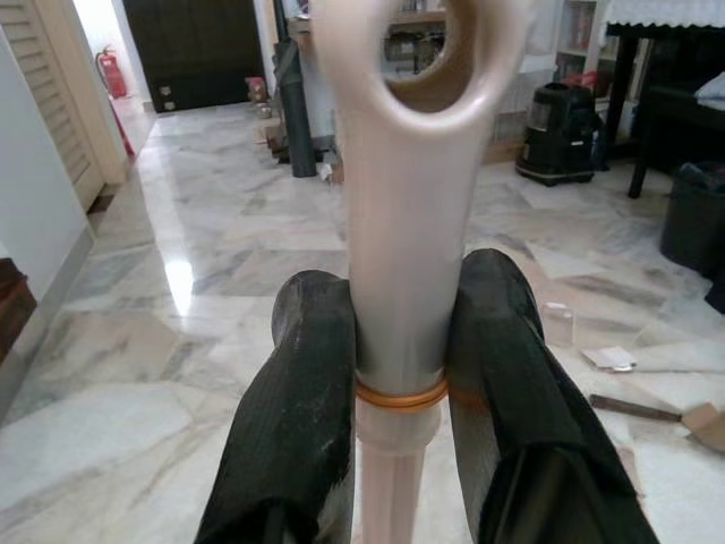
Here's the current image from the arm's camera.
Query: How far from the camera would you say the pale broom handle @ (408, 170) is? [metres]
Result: 0.066 m
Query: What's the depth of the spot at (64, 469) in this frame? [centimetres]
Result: 98.5 cm
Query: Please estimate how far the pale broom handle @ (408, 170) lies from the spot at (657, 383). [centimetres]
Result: 124.9 cm
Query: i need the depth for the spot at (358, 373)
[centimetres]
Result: 9.1 cm
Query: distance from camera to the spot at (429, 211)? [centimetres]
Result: 7.1 cm
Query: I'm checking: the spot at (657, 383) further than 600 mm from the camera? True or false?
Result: True
